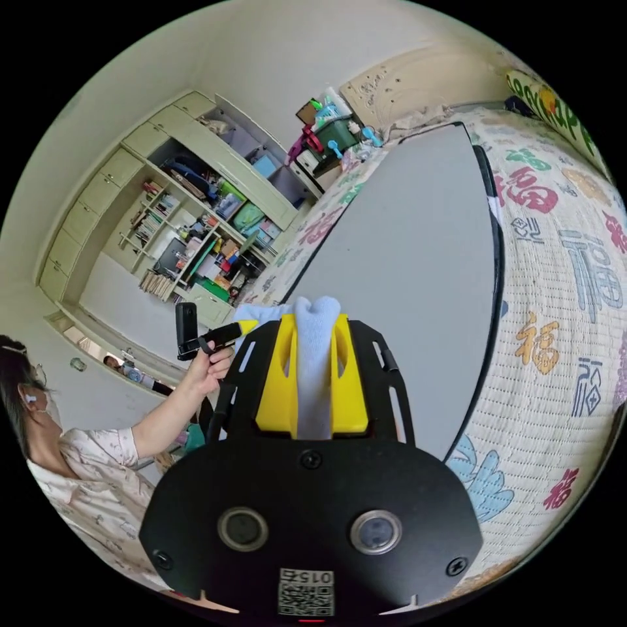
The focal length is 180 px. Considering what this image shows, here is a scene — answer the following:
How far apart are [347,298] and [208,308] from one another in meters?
3.826

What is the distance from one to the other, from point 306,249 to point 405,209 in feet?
2.050

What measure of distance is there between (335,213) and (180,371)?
5187 millimetres

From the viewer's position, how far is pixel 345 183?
4.549 feet

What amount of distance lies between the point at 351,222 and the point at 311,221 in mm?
654

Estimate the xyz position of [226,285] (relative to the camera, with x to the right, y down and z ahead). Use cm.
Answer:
(-196.5, -88.3, 404.8)

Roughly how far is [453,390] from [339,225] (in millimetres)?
934

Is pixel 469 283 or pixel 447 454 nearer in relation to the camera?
pixel 447 454

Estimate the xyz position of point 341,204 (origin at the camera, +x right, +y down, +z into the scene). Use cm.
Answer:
(22.5, -82.2, 112.6)

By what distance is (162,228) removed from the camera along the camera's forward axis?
3129mm

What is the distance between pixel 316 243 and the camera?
102.7cm

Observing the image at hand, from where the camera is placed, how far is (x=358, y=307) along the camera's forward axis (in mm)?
502

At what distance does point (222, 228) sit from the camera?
10.836 ft

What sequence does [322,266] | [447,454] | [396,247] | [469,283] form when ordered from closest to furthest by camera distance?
[447,454]
[469,283]
[396,247]
[322,266]

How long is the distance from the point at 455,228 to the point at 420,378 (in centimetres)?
45.0

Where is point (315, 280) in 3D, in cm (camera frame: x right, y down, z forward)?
(2.6, -17.9, 77.3)

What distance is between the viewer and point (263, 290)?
4.026ft

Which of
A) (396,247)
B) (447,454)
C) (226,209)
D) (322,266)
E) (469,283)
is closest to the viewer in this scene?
(447,454)

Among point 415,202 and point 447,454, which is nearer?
point 447,454

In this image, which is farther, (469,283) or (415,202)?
(415,202)

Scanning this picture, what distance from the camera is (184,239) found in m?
3.358

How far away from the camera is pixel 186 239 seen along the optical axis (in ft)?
10.957

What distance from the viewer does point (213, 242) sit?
3368 mm
